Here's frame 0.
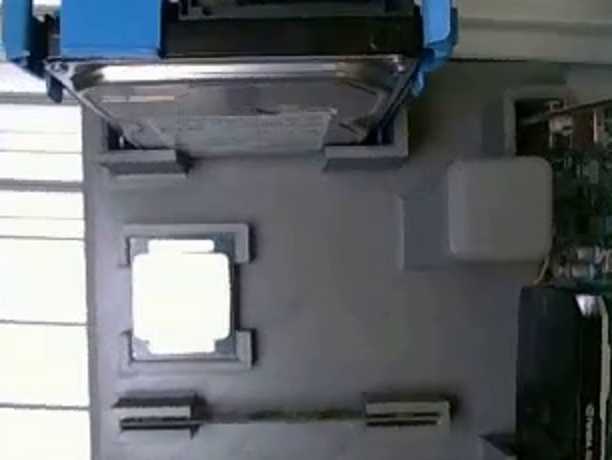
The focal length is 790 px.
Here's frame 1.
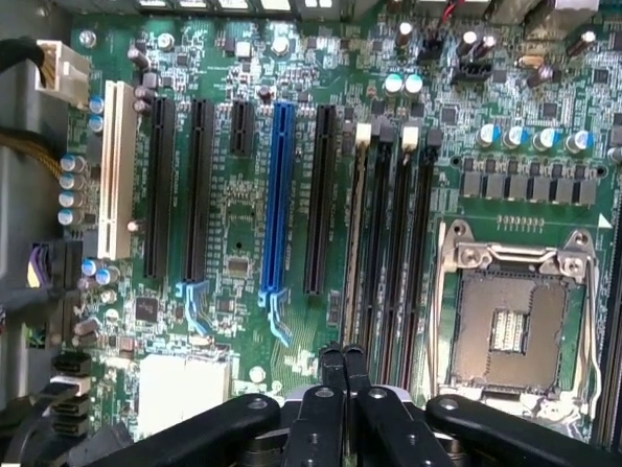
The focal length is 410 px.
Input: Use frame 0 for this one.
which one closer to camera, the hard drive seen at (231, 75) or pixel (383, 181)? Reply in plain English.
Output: Looking at the hard drive seen at (231, 75) and pixel (383, 181), the camera sits closer to the hard drive seen at (231, 75).
